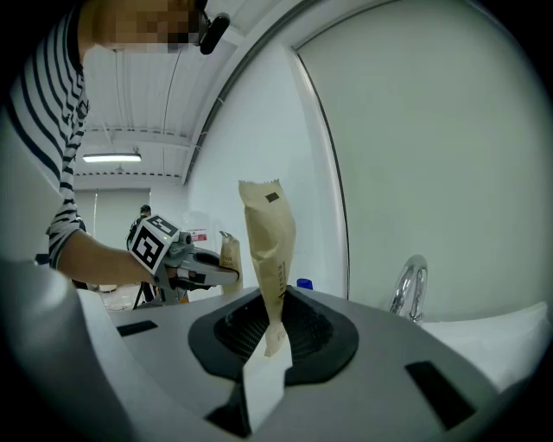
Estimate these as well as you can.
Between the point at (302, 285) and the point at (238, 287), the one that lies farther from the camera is the point at (302, 285).
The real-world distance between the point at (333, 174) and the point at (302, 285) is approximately 16.9 in.
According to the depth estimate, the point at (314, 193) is 15.8 in from the camera.
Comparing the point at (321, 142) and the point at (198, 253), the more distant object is the point at (321, 142).
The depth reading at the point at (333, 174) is 19.4 in.
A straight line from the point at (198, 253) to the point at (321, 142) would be 22.8 in long.
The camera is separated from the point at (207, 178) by 54.8 in.
